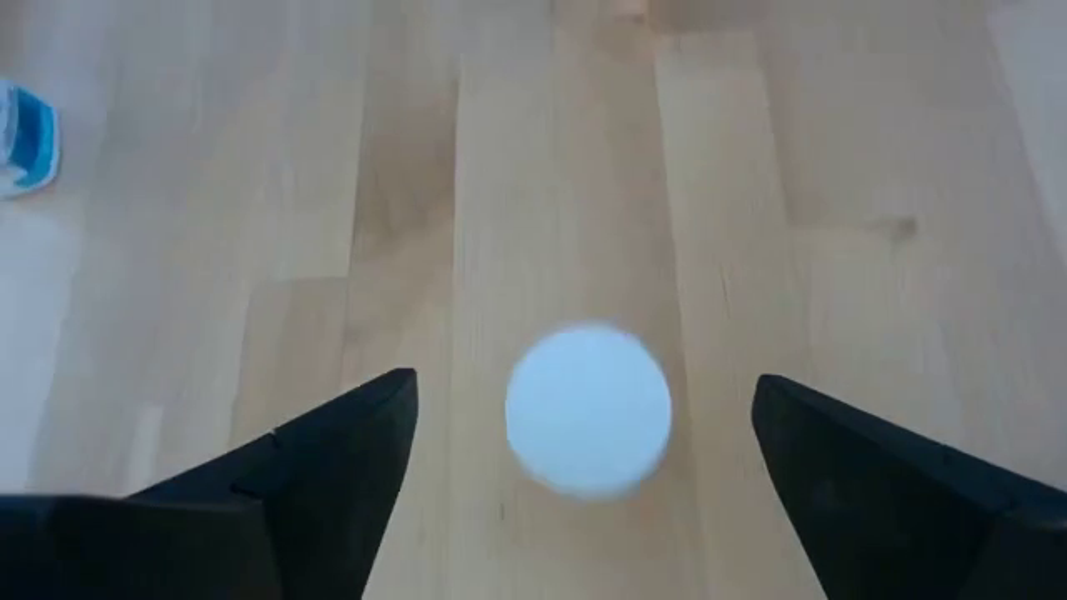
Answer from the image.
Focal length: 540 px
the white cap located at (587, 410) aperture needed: 4.4 cm
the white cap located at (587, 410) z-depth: 14.4 cm
